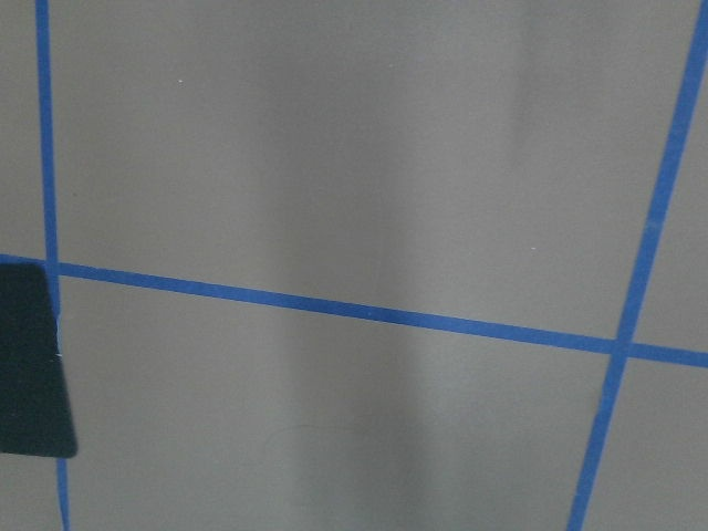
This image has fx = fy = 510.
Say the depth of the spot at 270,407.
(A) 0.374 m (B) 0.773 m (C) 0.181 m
A

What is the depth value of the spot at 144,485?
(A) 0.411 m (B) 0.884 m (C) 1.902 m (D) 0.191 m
A

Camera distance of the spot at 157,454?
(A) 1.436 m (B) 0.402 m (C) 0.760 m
B

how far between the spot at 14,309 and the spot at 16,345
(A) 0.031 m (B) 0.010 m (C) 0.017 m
A

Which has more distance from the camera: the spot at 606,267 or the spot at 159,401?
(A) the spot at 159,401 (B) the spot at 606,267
A

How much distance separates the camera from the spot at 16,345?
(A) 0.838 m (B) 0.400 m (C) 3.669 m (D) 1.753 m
B

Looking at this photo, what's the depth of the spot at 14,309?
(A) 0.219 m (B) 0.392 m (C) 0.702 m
B

